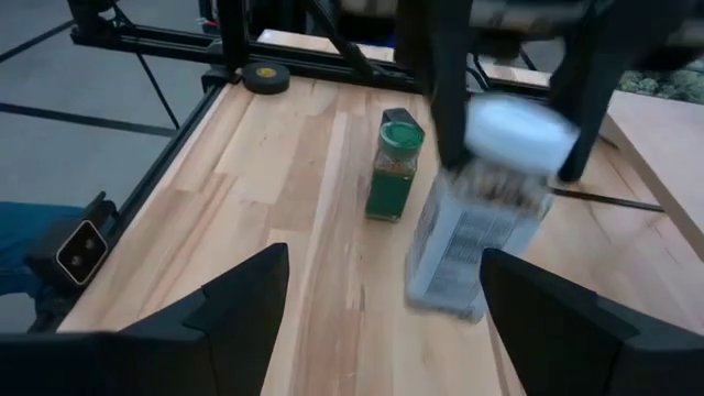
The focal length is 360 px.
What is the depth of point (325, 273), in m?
0.352
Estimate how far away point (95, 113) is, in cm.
188.1
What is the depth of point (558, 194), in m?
0.485
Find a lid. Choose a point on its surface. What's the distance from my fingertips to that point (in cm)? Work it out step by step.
Where the fingertips would meet: pixel (387, 261), depth ≈ 10.9 cm
Lid: pixel (519, 133), depth ≈ 13.1 cm
Forward = object depth - fingertip depth = 13.1 - 10.9 = 2.2 cm
Right of the fingertips ≈ 5.1 cm
Down from the fingertips ≈ -4.3 cm
Distance = √(forward² + right² + down²) = √(2.2² + 5.1² + (-4.3)²) = 7.0 cm
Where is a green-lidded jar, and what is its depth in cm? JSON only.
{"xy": [402, 135], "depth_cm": 34.6}
